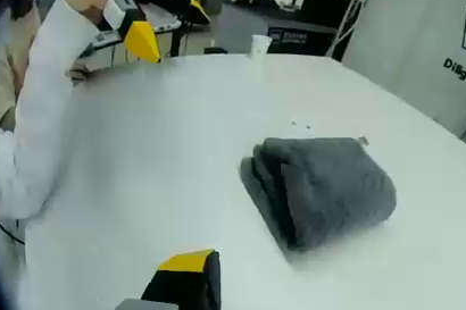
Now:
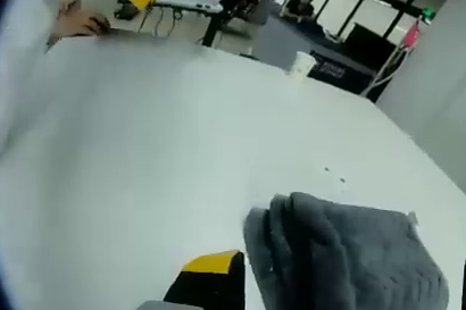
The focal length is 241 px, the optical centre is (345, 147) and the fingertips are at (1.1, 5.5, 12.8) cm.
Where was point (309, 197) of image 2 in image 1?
[276, 139]
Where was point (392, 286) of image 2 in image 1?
[342, 183]
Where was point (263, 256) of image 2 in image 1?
[254, 184]
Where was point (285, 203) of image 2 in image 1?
[261, 148]
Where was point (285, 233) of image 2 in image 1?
[266, 166]
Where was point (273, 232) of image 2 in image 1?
[258, 168]
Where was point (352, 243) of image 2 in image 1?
[311, 162]
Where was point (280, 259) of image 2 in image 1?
[266, 184]
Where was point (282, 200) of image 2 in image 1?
[259, 147]
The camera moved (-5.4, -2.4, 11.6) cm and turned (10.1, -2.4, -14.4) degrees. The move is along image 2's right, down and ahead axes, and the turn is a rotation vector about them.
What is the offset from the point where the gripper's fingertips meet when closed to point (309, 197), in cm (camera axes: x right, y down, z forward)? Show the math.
Match in image 1: (276, 139)
Lens distortion: small
With the camera's turn undone = (276, 139) rotated by (-10.1, 2.4, 14.4) degrees = (285, 165)
Shift in y = 165 − 197 = -32 px
Pixels from centre = 165 − 147 = 18 px
Depth = (focal length × move down − pixels from centre × move ahead) ÷ shift = (241 × (-2.4) − 18 × 11.6) ÷ (-32) = (-578.4 − 208.8) ÷ (-32) = -787.2 ÷ (-32) = 24.6 cm
Right of the camera ≈ -3.8 cm
Down from the camera ≈ 5.2 cm
From the fingertips = (right, down, depth) − fingertips = (-3.8, 5.2, 24.6) − (1.1, 5.5, 12.8) = (-4.9, -0.3, 11.8) cm
Would closing now pinch that exact spot? no
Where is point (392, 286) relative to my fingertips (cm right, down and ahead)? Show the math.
Match in image 1: (342, 183)
Lens distortion: too large to triangulate
Depth ≈ 18.5 cm
Right of the camera ≈ 4.2 cm
Down from the camera ≈ 12.3 cm
From the fingertips = (right, down, depth) − fingertips = (4.2, 12.3, 18.5) − (1.1, 5.5, 12.8) = (3.1, 6.8, 5.7) cm
Would closing now pinch that exact spot? no
